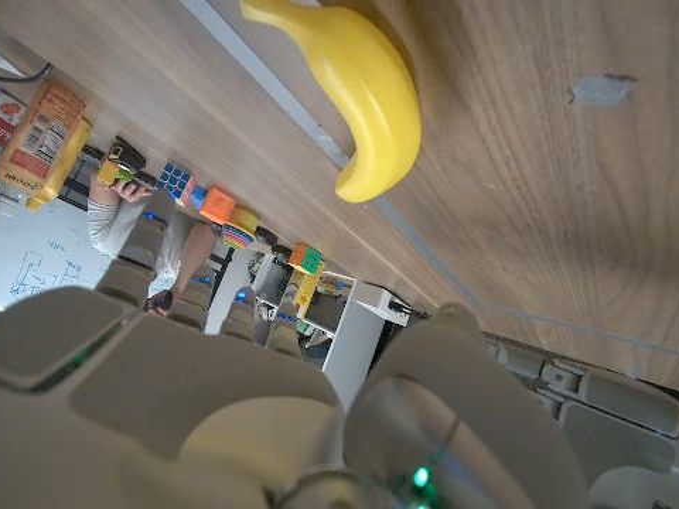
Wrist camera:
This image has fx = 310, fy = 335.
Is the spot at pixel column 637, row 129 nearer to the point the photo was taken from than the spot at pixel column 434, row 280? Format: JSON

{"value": true}

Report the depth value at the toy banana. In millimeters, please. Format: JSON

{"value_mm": 148}

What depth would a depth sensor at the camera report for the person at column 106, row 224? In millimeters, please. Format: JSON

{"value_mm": 1098}

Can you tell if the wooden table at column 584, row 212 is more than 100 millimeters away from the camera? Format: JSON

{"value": true}

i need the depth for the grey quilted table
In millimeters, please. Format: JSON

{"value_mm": null}

